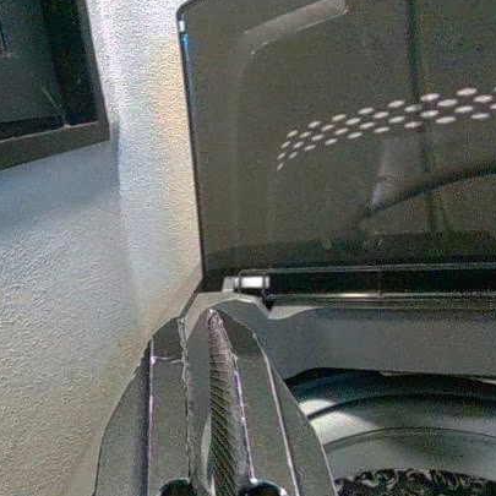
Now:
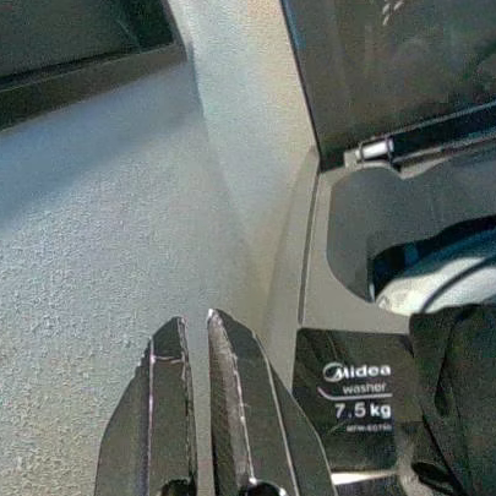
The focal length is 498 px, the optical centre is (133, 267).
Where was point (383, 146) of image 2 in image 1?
[260, 281]
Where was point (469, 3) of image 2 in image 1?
[355, 169]
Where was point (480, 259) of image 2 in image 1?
[331, 402]
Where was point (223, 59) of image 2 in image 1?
[146, 145]
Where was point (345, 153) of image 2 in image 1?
[226, 278]
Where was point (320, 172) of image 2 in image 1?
[199, 290]
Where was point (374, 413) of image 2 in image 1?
out of view
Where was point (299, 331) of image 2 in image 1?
hidden
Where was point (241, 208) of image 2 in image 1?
[141, 289]
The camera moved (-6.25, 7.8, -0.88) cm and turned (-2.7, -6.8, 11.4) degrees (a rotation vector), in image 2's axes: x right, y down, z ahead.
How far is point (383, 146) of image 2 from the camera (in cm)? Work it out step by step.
In image 1: (260, 281)
Lens distortion: small
Without the rotation = (260, 281) rotated by (2.7, 6.8, -11.4) degrees = (323, 225)
Parallax in y = 225 - 146 = 79 px
Pixels from centre = 225 - 267 = -42 px
Depth = (focal length * move down - pixels from centre * move ahead) / parallax = (498 * 7.8 - (-42) * (-0.88)) / 79 = (3884.4 - 36.96) / 79 = 3847.44 / 79 = 48.7 cm
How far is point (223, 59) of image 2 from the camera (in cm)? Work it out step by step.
In image 1: (146, 145)
Lens distortion: small
Without the rotation = (146, 145) rotated by (2.7, 6.8, -11.4) degrees = (178, 113)
Parallax in y = 113 - 59 = 54 px
Pixels from centre = 113 - 267 = -154 px
Depth = (focal length * move down - pixels from centre * move ahead) / parallax = (498 * 7.8 - (-154) * (-0.88)) / 54 = (3884.4 - 135.52) / 54 = 3748.88 / 54 = 69.4 cm
